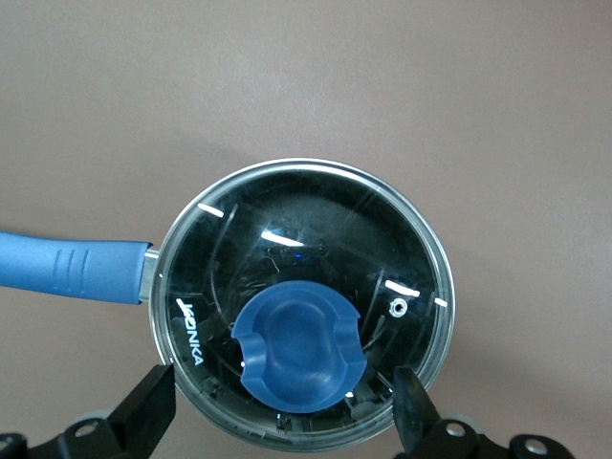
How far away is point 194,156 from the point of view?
28.3 centimetres

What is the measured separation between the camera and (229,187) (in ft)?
0.66

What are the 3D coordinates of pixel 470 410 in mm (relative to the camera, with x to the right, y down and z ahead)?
(135, 148, 307)

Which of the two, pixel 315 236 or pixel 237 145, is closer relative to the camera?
pixel 315 236

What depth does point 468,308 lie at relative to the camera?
0.30 meters

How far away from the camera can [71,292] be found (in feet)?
0.69

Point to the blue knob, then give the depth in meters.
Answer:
(298, 355), 0.172 meters

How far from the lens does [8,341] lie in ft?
0.99

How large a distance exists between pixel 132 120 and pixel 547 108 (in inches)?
12.35

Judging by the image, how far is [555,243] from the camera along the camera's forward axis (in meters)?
0.29

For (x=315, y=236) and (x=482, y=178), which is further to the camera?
(x=482, y=178)

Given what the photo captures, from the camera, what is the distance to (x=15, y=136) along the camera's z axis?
28.1 centimetres

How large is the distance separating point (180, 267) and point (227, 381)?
72 millimetres

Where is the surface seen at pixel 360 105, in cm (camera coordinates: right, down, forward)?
(3.9, -9.6, 27.7)

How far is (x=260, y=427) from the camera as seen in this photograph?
218 millimetres

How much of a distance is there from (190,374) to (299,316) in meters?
0.09

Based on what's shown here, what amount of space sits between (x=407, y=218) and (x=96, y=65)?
254 millimetres
